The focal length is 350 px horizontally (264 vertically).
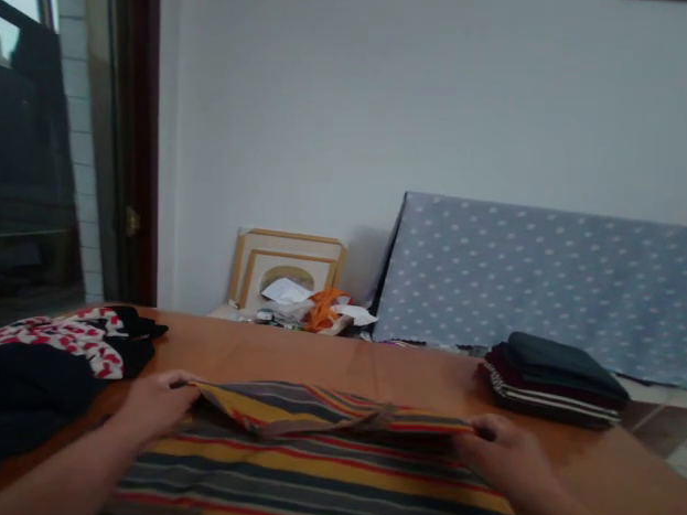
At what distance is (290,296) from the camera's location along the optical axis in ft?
4.949

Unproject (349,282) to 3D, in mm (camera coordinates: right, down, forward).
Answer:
(28, 182, 1907)

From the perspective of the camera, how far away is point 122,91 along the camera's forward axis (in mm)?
1173

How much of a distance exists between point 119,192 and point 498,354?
1336 mm

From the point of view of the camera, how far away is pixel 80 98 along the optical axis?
122.7 cm

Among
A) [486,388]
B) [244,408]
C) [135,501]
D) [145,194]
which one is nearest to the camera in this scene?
[135,501]

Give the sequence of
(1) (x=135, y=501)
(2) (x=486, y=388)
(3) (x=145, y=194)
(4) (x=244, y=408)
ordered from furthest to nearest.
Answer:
(3) (x=145, y=194)
(2) (x=486, y=388)
(4) (x=244, y=408)
(1) (x=135, y=501)

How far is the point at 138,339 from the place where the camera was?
2.068 feet

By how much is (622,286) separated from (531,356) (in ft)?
3.552

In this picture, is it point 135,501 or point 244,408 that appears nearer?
point 135,501

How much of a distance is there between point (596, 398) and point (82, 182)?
66.68 inches

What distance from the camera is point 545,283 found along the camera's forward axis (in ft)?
4.641

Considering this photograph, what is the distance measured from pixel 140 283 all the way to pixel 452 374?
1.207m

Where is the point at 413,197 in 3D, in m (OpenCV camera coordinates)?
(0.236, -0.264, 1.334)

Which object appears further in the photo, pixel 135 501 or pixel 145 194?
pixel 145 194

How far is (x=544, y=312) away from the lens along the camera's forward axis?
57.17 inches

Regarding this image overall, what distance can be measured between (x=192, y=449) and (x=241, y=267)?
130.0cm

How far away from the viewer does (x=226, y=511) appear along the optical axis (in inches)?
11.33

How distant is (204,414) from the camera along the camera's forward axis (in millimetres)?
450

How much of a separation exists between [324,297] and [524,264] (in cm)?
75.8

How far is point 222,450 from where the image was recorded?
1.230ft

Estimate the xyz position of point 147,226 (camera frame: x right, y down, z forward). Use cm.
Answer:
(-74.5, -16.0, 131.3)

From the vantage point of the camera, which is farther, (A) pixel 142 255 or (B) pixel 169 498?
(A) pixel 142 255
